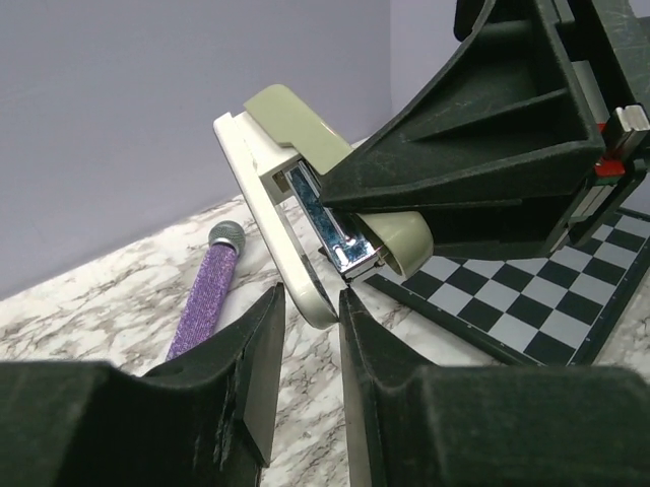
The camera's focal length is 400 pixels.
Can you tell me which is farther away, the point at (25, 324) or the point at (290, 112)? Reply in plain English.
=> The point at (25, 324) lies farther out.
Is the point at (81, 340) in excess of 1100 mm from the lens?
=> no
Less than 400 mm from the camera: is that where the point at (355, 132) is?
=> no
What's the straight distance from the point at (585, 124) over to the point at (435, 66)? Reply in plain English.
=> Roughly 693 mm in a straight line.
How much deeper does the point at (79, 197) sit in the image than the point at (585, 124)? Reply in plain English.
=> By about 446 mm.
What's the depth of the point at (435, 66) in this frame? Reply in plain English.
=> Close to 722 mm.
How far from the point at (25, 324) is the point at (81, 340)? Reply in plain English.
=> Best guess: 98 mm.
